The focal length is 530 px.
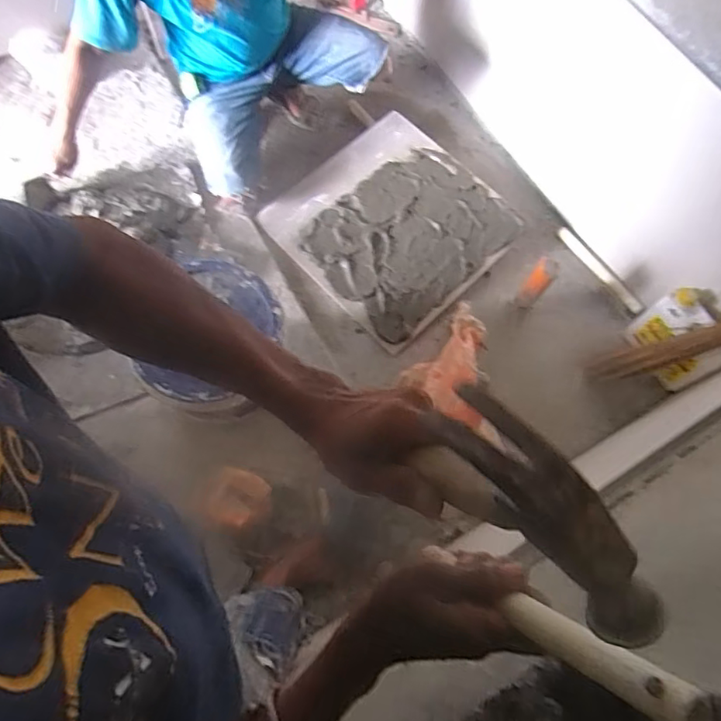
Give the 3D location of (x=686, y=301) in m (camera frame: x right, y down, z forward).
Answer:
(0.779, -0.143, 1.240)

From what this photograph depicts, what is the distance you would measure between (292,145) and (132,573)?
63.25 inches

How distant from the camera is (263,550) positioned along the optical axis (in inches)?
46.48

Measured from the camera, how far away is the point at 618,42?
1.19 metres

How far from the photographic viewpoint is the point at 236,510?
3.490ft

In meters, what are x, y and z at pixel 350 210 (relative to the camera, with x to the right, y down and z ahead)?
(-0.029, -0.444, 1.539)

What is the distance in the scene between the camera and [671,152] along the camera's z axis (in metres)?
1.22

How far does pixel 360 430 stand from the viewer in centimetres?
34.4

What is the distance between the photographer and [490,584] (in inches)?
13.68

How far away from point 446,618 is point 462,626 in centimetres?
1.1

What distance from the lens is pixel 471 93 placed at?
1740 mm

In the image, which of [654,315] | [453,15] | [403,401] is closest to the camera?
[403,401]

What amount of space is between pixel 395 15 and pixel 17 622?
2.14 metres

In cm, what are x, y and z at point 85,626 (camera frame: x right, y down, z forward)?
(-13.3, 12.8, 27.8)

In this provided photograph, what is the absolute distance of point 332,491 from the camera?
1.24 meters

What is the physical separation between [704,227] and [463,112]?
85.6 cm

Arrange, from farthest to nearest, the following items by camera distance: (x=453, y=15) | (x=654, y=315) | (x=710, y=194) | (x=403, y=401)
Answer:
(x=453, y=15) > (x=654, y=315) > (x=710, y=194) > (x=403, y=401)

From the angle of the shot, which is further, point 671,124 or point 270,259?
point 270,259

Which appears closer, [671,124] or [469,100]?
[671,124]

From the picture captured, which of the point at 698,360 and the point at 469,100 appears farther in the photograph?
the point at 469,100

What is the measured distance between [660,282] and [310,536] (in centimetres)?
108.9

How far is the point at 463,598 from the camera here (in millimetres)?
349

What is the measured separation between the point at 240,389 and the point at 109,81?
1.82m
